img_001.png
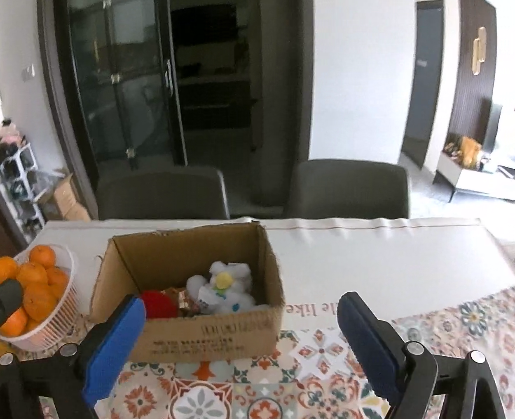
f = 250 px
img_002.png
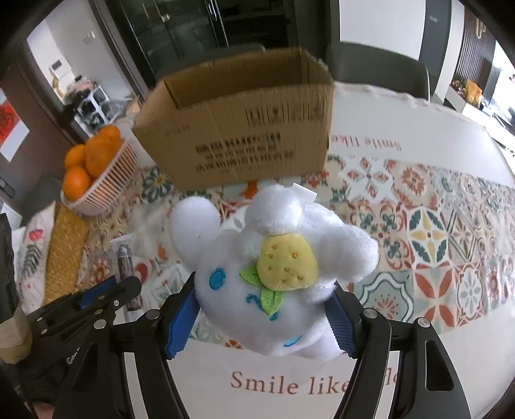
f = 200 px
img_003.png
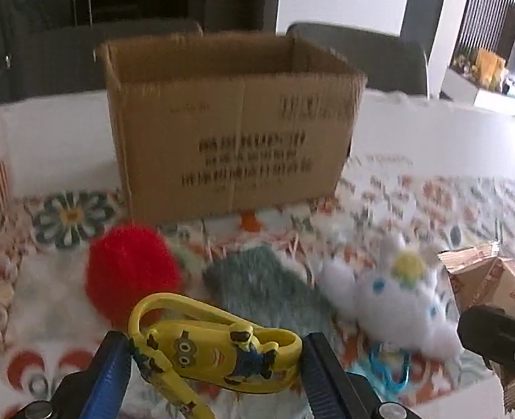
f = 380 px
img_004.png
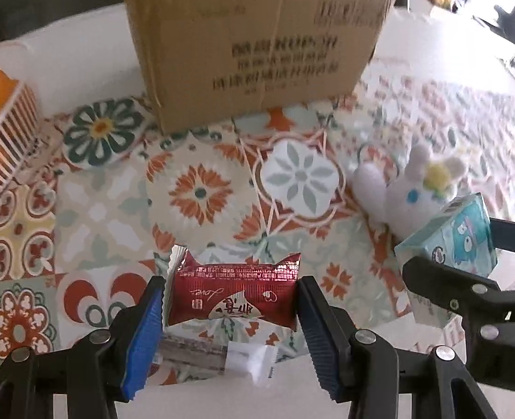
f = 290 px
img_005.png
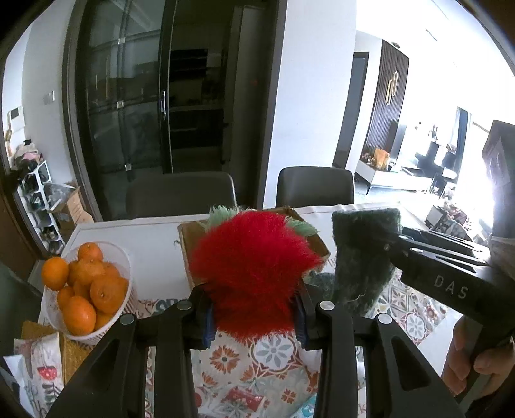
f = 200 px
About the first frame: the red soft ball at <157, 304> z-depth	33.3 cm.
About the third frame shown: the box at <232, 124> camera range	31.1 cm.
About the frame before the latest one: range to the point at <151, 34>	15.3 cm.
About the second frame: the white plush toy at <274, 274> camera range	8.0 cm.
